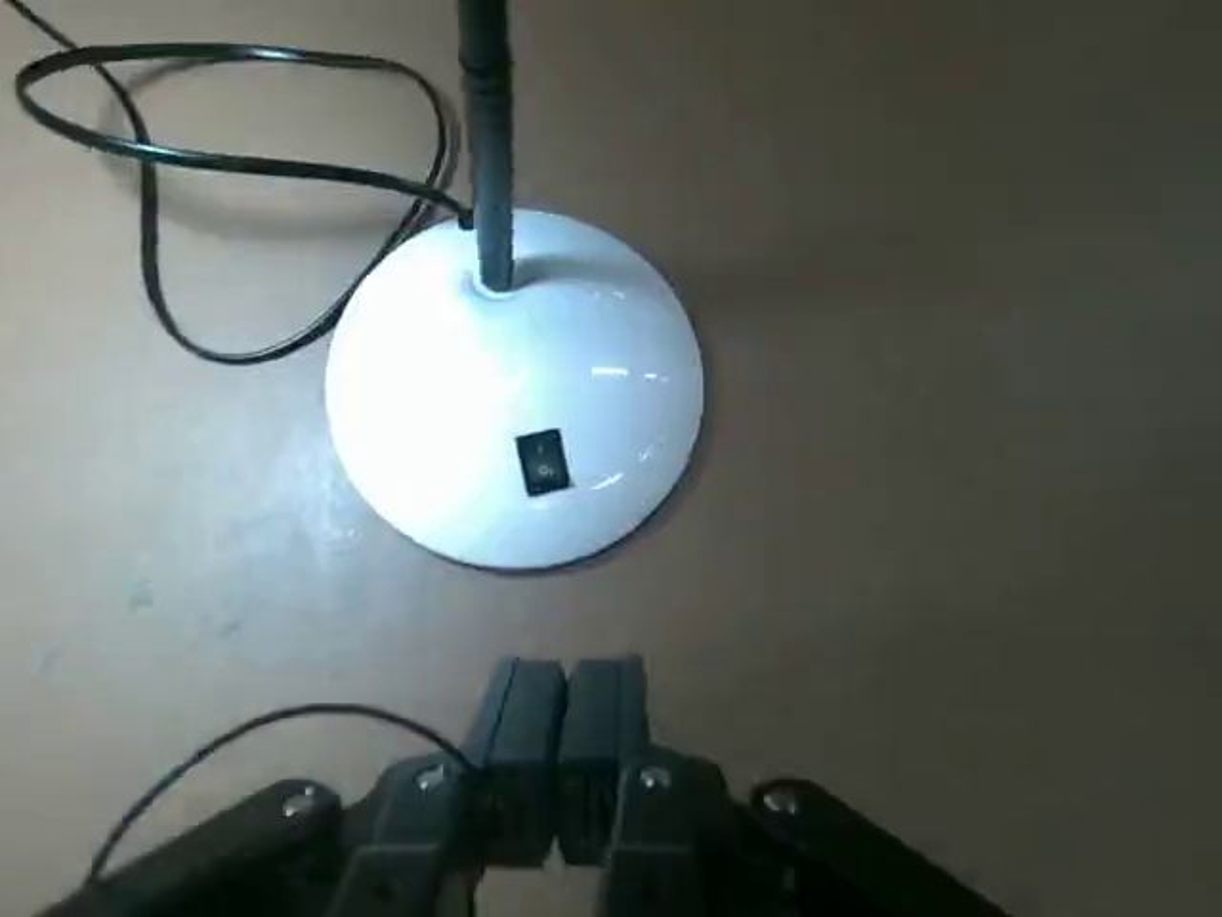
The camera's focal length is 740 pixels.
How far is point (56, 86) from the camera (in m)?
0.29
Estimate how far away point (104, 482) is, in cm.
26.1
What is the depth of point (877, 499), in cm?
29.2
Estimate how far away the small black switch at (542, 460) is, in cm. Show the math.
True size ≈ 2.2 cm
Endpoints: (536, 432), (549, 492)
Apparent size = √((549 - 536)² + (492 - 432)²) = 61 px
Distance = focal length × true size / apparent size = 740 × 2.2 / 61 = 26.7 cm
